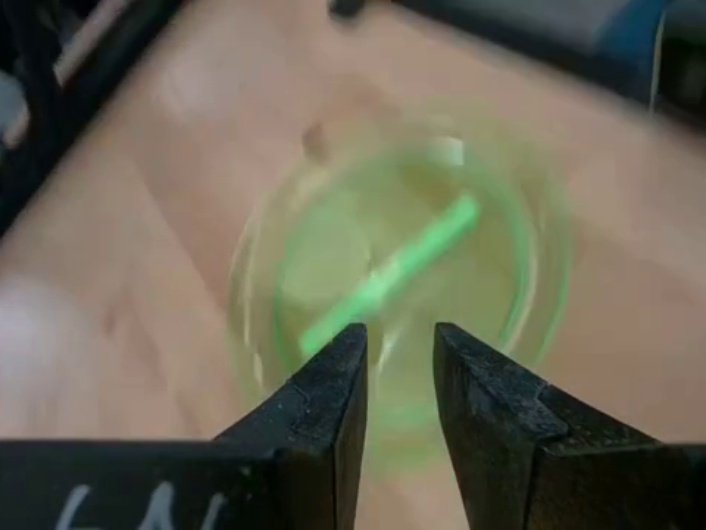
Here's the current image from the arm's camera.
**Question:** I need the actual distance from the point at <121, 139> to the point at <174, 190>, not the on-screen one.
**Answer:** Approx. 4.9in.

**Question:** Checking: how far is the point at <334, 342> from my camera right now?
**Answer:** Approx. 3.7in.

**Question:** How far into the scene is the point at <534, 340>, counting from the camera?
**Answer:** Approx. 6.5in.

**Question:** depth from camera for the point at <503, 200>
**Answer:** Approx. 7.6in.

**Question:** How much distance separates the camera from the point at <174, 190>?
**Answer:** Approx. 13.1in.

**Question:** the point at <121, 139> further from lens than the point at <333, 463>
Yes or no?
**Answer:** Yes.

